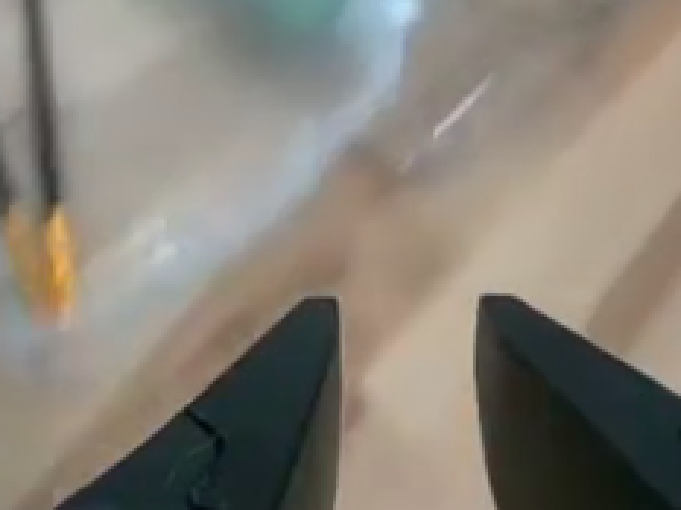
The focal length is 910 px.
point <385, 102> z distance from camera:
337 mm
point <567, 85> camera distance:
365 mm
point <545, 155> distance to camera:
348 mm
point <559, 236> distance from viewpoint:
335 mm
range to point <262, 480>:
65 mm
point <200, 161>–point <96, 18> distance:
69 mm
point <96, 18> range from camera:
323 mm
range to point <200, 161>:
310 mm
